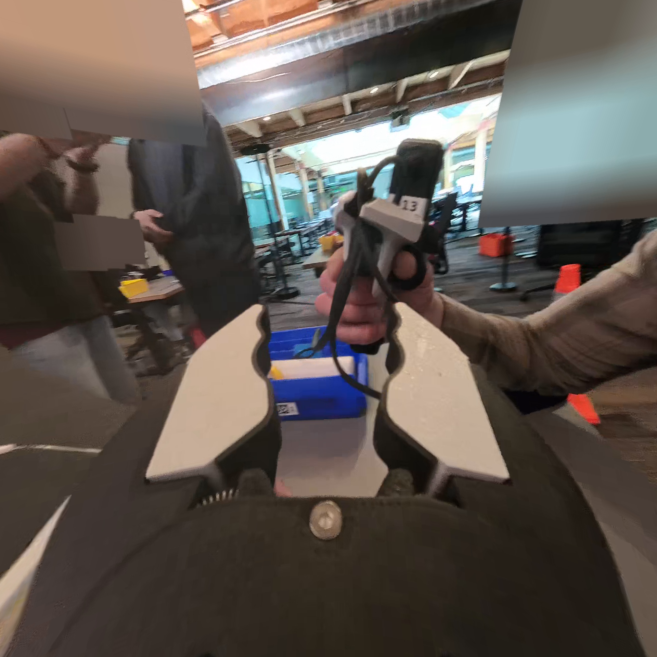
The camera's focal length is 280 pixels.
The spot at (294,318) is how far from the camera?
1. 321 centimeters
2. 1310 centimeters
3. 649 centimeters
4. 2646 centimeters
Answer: 1. 321 centimeters
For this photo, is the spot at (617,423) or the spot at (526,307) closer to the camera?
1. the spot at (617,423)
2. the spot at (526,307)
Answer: 1. the spot at (617,423)
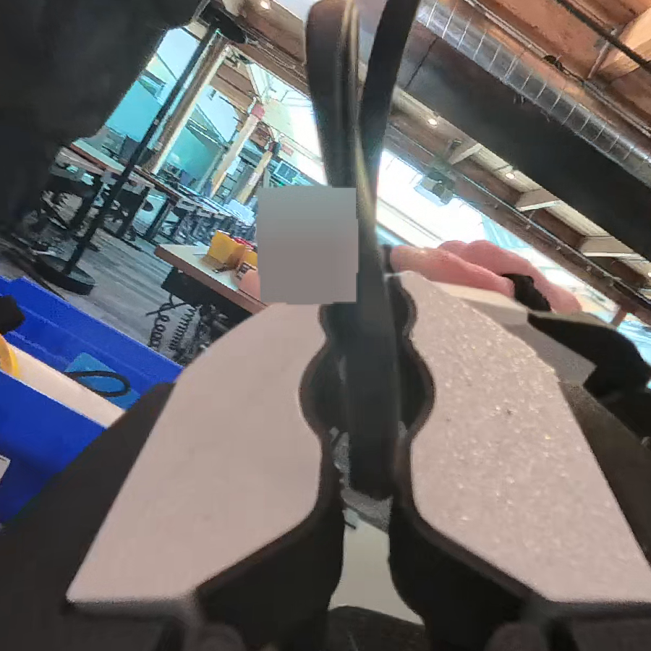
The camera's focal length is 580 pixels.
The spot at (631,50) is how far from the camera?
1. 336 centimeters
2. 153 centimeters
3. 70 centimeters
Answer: 1. 336 centimeters
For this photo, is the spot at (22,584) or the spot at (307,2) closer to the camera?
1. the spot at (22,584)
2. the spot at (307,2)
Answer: 1. the spot at (22,584)
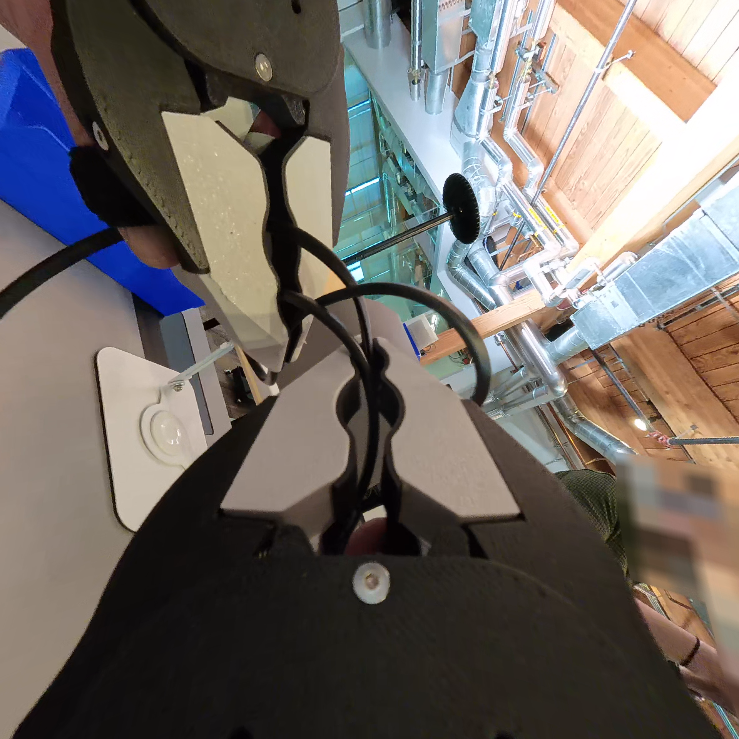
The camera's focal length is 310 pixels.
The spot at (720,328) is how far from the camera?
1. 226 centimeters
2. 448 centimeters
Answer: 1. 226 centimeters
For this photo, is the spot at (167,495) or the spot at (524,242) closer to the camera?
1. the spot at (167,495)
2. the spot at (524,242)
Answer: 1. the spot at (167,495)
